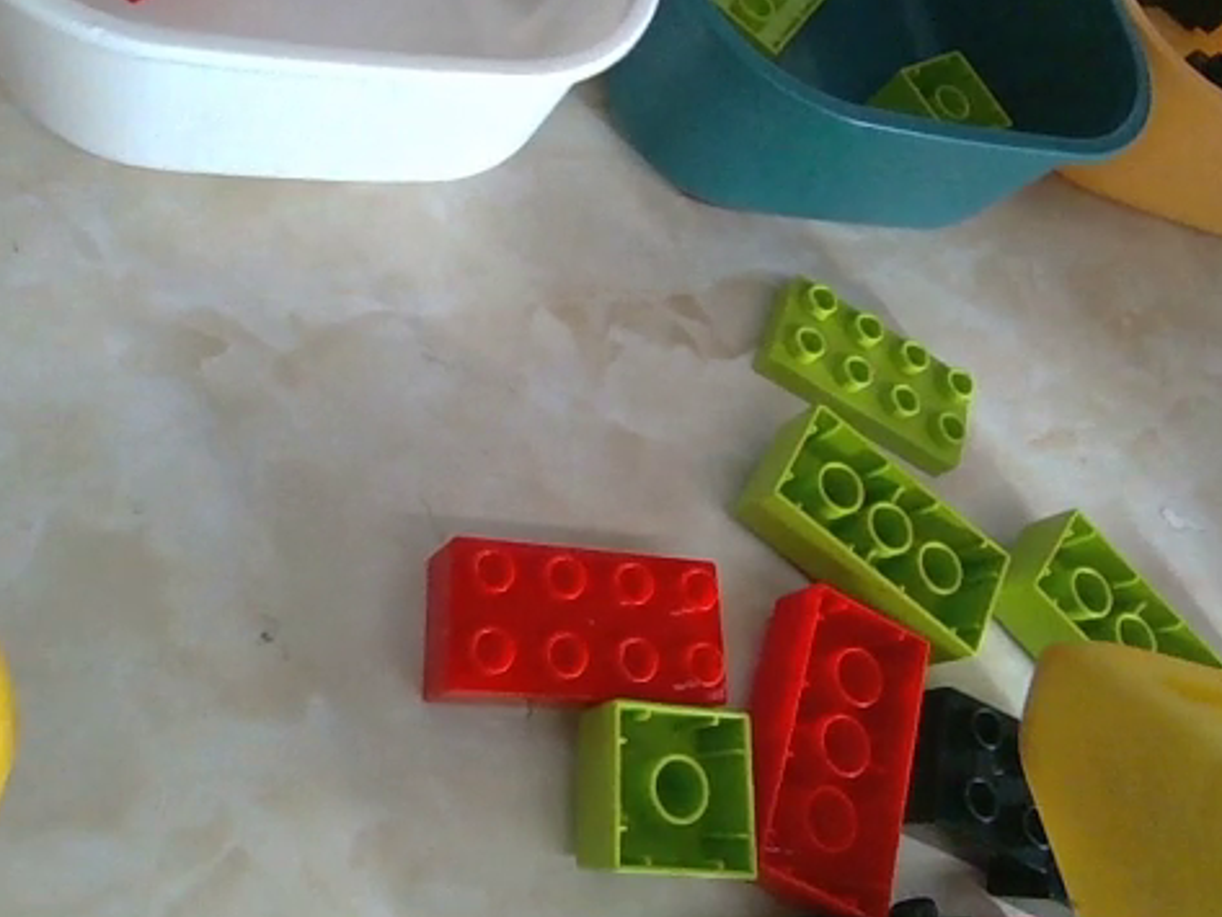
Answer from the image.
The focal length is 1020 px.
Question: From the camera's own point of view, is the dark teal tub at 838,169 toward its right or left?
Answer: Right.

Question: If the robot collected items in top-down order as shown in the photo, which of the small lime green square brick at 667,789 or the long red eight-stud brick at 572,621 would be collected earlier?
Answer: The long red eight-stud brick.

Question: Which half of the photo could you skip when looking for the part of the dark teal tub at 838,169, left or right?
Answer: Left.

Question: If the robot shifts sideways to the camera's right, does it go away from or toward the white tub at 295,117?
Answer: Away from.

